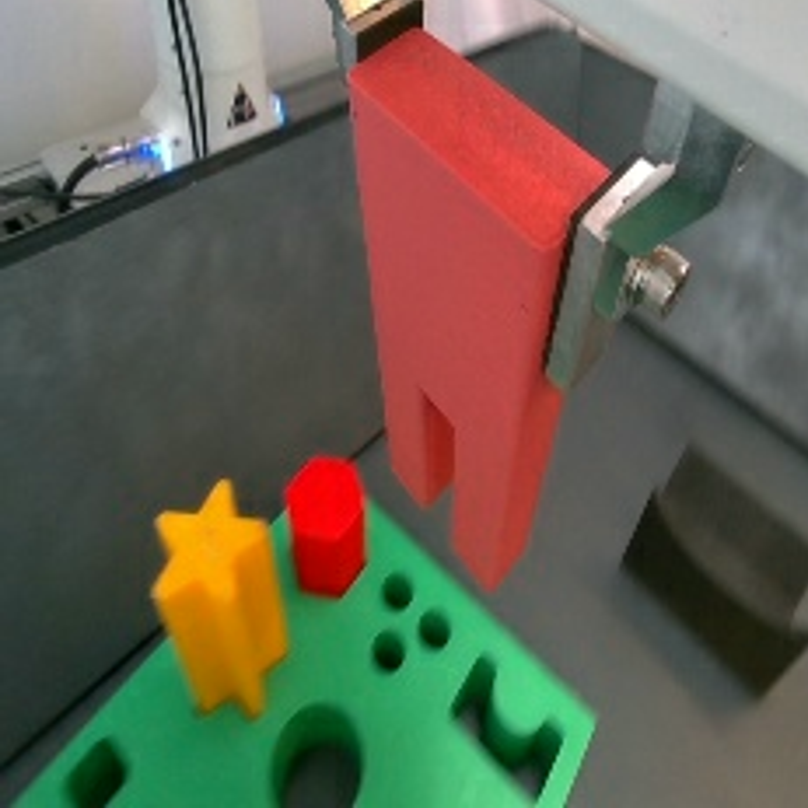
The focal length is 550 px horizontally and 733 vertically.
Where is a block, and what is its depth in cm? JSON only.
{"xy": [218, 599], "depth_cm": 25.0}
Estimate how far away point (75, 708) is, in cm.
35.6
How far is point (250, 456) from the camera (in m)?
0.432
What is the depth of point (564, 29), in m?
0.689
